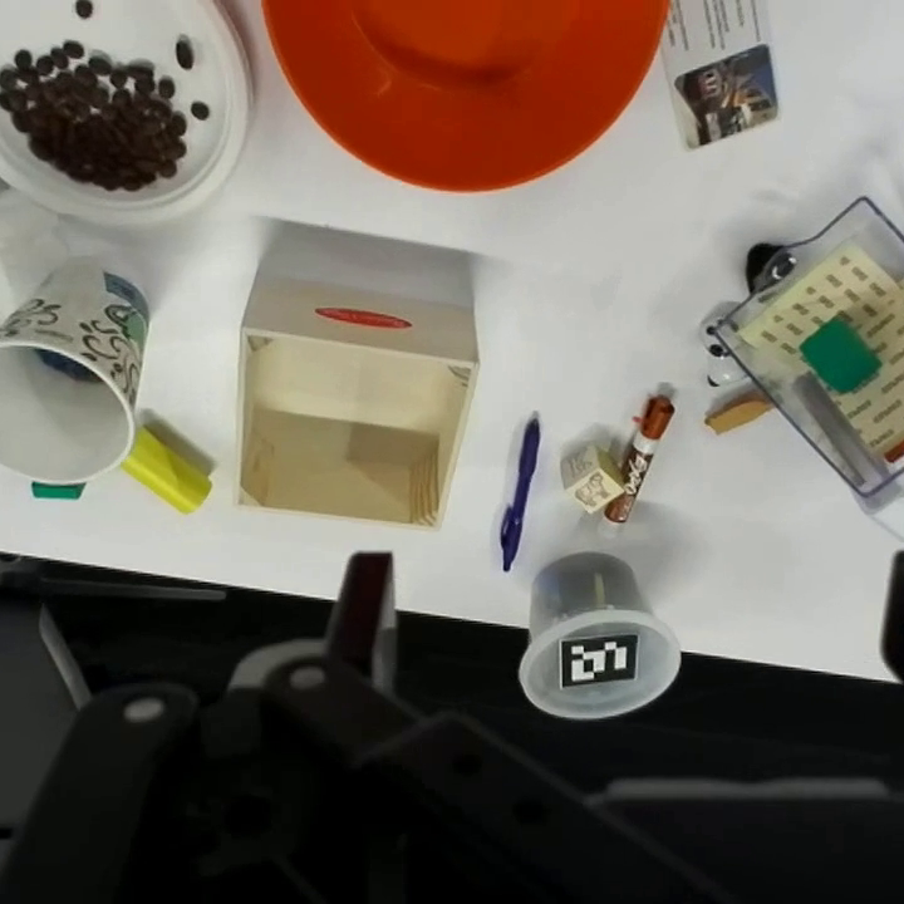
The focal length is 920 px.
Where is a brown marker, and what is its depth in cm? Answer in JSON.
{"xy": [659, 409], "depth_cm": 58.9}
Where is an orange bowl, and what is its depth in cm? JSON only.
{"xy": [465, 89], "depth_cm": 45.9}
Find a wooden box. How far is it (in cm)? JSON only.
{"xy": [358, 347], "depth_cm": 50.3}
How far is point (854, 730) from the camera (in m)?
2.021
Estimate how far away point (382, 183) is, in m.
0.508
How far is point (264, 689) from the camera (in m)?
0.113
